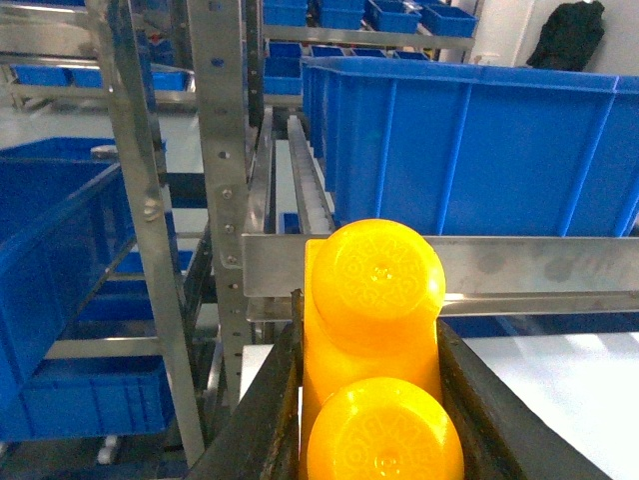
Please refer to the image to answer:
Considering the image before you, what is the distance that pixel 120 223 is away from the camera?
2.556 feet

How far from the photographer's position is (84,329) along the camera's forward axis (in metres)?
0.58

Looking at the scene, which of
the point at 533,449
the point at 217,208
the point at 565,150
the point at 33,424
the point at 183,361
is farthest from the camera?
the point at 33,424

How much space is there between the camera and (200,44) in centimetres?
39.0

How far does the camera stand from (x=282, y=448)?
0.07 meters

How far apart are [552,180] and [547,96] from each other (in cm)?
8.3

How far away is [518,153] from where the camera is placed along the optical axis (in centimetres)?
38.1

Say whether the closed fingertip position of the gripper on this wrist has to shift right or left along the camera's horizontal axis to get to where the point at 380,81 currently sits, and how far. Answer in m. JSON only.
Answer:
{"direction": "right", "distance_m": 0.035}

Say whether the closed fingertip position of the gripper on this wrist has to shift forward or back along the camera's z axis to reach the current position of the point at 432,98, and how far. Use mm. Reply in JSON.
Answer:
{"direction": "forward", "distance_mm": 250}

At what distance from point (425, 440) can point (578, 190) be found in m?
0.42

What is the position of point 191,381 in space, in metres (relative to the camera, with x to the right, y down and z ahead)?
(-0.221, 0.215, 0.646)

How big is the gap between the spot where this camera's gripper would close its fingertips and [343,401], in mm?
29

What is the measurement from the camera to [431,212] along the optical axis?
0.40 m

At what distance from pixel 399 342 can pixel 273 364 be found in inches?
0.97

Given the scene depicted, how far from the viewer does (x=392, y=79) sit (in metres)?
0.34

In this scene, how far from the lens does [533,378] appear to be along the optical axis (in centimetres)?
49.1

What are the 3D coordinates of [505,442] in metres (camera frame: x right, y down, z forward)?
(0.029, 0.032, 0.067)

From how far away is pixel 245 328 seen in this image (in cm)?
63.0

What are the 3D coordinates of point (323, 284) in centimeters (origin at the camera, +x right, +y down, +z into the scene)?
(-0.1, 0.7, 7.8)

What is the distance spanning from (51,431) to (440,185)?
0.95 meters

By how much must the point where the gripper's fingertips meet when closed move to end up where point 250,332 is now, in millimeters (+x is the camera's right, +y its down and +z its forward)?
(-133, 111, 536)

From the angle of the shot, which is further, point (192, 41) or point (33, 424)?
point (33, 424)

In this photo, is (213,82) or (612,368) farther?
(612,368)

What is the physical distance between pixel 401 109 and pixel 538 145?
139 mm

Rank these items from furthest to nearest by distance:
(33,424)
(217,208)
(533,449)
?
(33,424) → (217,208) → (533,449)

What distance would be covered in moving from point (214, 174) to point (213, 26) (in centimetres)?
15.3

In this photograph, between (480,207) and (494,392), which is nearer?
(494,392)
